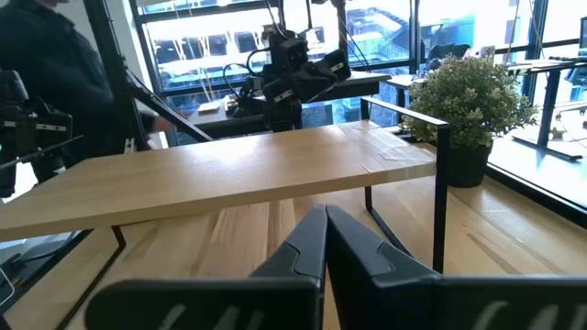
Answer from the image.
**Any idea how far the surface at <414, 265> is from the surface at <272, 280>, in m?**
about 0.039 m

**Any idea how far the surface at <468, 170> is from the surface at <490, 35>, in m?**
about 2.870 m

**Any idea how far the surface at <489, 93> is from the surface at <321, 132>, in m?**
about 0.273 m

